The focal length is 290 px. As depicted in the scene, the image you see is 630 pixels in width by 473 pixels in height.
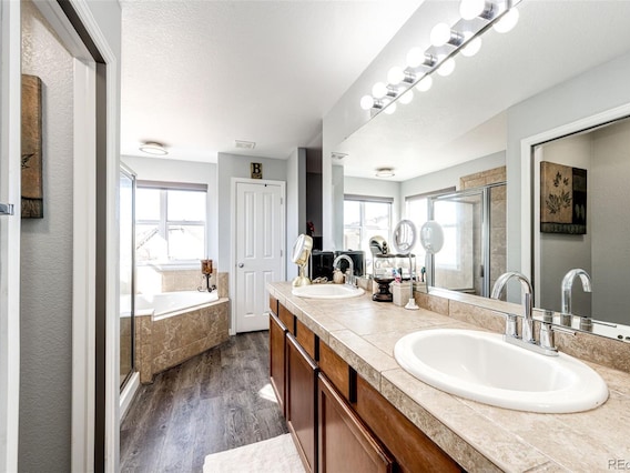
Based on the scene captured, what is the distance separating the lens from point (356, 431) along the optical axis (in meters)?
0.90

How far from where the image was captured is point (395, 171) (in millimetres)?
1694

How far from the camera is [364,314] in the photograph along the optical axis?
1358 millimetres

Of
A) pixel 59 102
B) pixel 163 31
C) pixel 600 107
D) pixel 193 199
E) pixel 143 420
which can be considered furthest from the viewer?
pixel 193 199

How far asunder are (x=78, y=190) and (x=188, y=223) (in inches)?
132

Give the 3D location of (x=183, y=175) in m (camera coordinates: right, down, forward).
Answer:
(-1.96, -0.90, 4.41)

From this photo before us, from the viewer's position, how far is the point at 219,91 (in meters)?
2.36

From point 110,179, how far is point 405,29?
5.57 ft

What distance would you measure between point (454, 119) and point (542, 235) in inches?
26.5

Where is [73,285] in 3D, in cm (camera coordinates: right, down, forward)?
(-100, 20, 123)

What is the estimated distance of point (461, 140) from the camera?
51.2 inches

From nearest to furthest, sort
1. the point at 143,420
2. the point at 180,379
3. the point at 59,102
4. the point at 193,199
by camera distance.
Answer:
the point at 59,102 < the point at 143,420 < the point at 180,379 < the point at 193,199

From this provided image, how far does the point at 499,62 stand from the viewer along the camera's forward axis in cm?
111

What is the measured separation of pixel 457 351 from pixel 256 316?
3.45 meters

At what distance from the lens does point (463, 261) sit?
51.5 inches

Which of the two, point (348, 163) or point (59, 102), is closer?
point (59, 102)

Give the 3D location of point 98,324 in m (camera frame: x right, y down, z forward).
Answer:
(-0.92, 0.38, 1.27)

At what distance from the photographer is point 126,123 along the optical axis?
2999mm

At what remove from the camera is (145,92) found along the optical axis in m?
2.38

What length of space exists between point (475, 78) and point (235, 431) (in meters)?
2.42

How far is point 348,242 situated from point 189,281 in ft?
9.69

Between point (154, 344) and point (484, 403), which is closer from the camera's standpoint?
point (484, 403)

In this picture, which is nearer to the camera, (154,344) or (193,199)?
(154,344)
